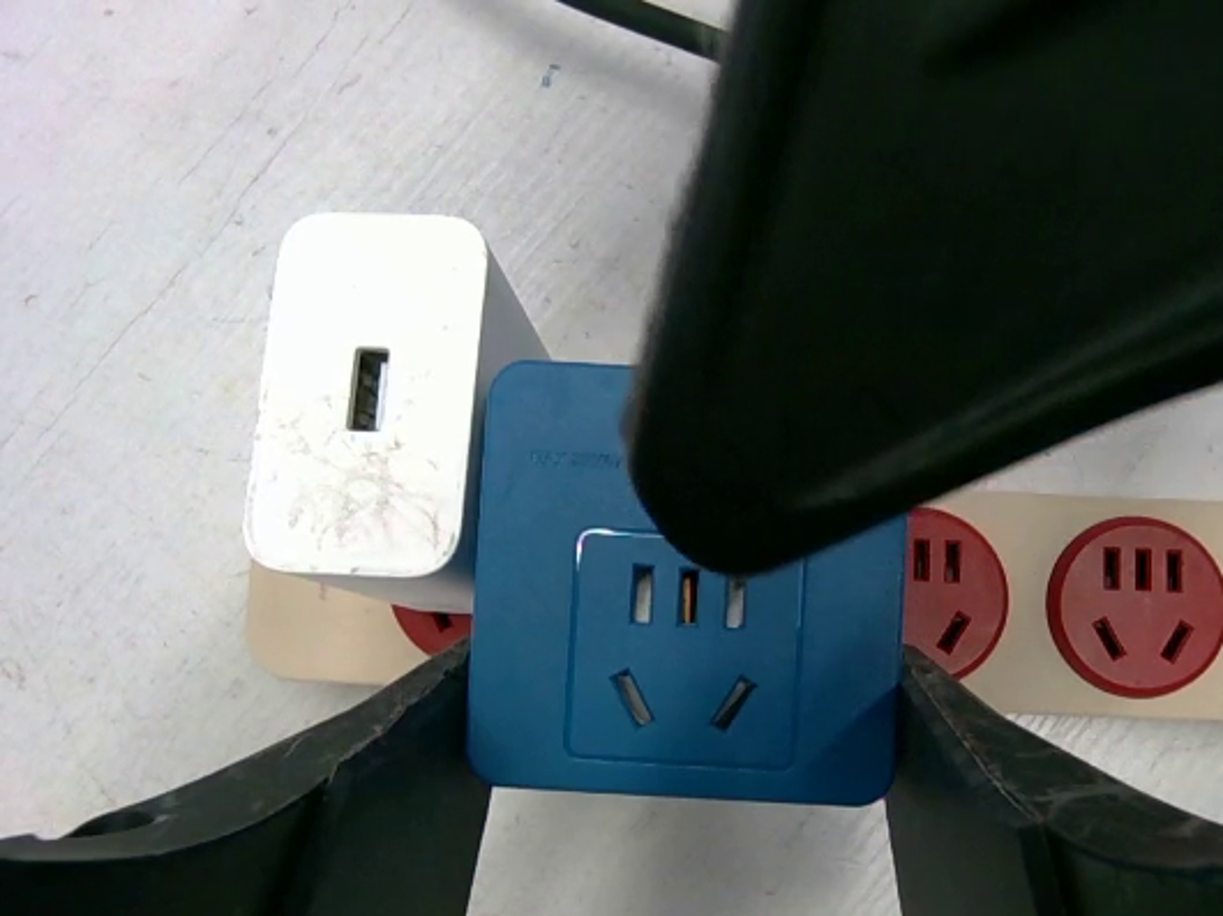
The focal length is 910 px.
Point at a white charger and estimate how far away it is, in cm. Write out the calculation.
Position in the image: (398, 321)
Edges: (261, 387), (480, 420)
Apparent size = sqrt((480 - 261)^2 + (420 - 387)^2) = 221 px
True size ≈ 3.2 cm
Distance = focal length * true size / apparent size = 910 * 3.2 / 221 = 13.2 cm
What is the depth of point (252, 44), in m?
0.231
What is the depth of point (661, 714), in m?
0.123
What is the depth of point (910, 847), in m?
0.121
